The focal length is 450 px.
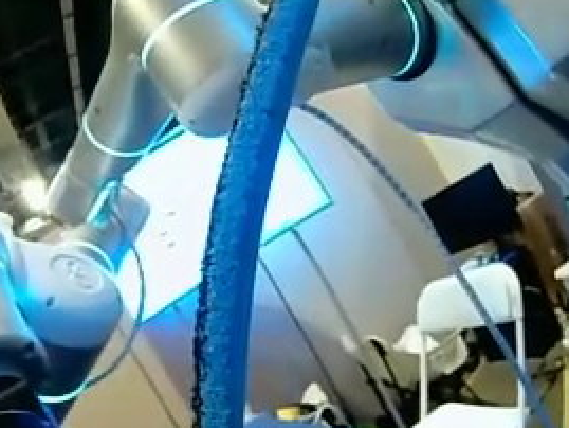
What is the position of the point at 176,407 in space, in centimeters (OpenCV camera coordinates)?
(-54.7, 97.4, 207.0)

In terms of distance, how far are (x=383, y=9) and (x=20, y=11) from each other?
13.007 feet

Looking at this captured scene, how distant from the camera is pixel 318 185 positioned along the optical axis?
6.021 ft

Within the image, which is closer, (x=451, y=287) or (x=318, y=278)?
(x=451, y=287)

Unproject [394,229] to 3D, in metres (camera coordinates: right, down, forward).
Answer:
(0.636, 0.071, 2.556)

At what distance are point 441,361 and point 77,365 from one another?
174.0 cm

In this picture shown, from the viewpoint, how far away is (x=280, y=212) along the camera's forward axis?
183.3 centimetres

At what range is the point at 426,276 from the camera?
2546mm

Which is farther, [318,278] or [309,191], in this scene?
[318,278]

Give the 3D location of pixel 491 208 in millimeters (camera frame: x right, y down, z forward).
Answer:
(1109, -88, 2241)

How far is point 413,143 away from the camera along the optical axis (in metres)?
2.870

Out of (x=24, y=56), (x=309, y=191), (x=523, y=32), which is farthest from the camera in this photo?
(x=24, y=56)

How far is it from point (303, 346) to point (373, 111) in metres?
1.557

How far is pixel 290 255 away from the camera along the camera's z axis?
2248 millimetres

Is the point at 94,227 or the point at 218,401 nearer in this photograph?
the point at 218,401

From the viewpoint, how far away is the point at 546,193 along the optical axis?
2.429 m

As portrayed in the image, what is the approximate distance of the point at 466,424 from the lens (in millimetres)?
1052

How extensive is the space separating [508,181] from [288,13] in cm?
302.3

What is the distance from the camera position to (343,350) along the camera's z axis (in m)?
2.177

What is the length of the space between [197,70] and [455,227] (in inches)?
93.99

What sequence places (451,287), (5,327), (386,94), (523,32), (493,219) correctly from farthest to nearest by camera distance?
1. (493,219)
2. (451,287)
3. (386,94)
4. (523,32)
5. (5,327)

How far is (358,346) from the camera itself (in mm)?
2047

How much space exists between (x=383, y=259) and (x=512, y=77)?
2.123m
